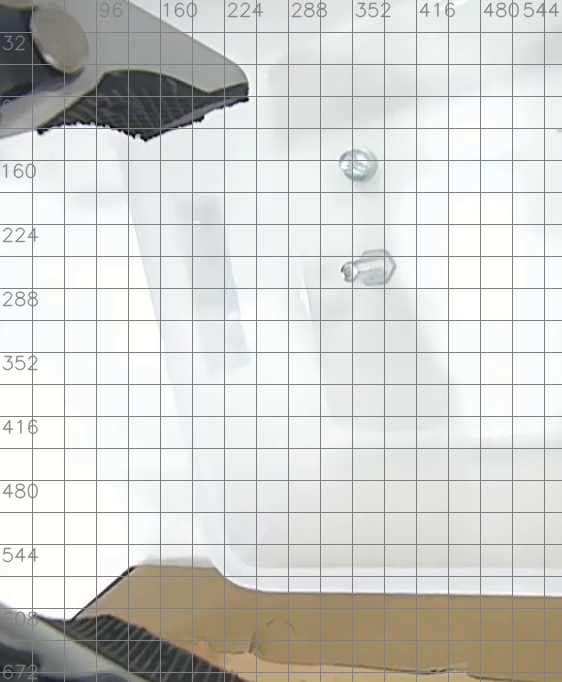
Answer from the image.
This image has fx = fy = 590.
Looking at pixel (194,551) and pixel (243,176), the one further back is pixel (194,551).
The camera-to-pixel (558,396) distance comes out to 23.2 centimetres.
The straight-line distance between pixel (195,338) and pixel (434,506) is 13.8 centimetres.
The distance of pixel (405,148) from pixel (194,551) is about 22.4 centimetres.
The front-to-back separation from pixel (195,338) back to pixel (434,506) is 6.6 centimetres.
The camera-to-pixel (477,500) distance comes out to 25.1 centimetres.
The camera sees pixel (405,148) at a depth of 24.0 centimetres.
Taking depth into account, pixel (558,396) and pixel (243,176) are 16.2 centimetres apart.
